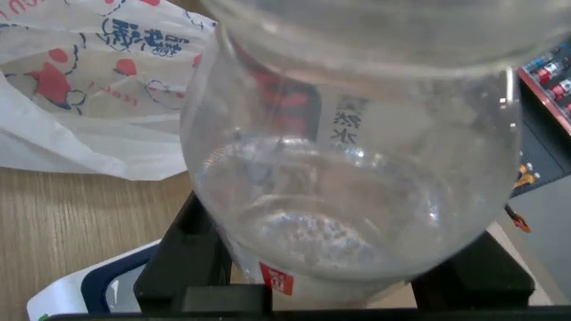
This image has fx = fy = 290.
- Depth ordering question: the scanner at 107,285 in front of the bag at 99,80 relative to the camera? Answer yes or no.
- Yes.
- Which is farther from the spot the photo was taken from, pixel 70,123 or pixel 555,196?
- Pixel 555,196.
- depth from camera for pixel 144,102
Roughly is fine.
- Roughly 39 cm.
